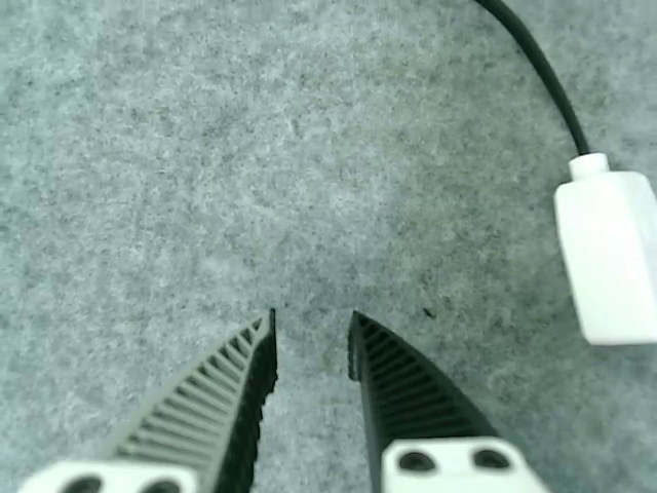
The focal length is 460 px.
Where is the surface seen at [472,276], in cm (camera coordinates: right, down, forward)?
(4.8, 1.0, 15.4)

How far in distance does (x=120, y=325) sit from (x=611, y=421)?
0.162 meters

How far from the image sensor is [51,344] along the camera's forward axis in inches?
5.91

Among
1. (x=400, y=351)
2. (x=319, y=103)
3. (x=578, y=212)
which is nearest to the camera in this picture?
(x=400, y=351)

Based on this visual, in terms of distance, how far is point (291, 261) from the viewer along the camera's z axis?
0.153m

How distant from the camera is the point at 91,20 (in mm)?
159

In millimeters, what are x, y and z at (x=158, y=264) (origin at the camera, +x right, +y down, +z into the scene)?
(-56, 6, 153)

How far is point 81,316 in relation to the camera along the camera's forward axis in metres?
0.151

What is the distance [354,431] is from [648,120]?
0.145 meters

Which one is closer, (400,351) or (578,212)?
(400,351)

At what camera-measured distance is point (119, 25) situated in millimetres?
159

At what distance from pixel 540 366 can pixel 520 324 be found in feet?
0.049

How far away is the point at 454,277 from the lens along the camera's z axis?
15.4 centimetres

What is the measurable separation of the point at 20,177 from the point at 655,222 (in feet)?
0.657

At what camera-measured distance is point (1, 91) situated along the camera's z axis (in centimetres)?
15.6

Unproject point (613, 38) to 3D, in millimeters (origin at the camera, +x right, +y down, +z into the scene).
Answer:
(100, -72, 162)

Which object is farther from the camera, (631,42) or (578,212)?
(631,42)

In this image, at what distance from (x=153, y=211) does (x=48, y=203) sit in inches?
1.35

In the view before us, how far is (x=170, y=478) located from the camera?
0.232ft

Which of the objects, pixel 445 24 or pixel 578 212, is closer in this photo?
pixel 578 212

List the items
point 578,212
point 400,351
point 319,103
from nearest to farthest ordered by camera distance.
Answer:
point 400,351 → point 578,212 → point 319,103

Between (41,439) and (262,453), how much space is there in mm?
70

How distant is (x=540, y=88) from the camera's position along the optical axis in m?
0.160
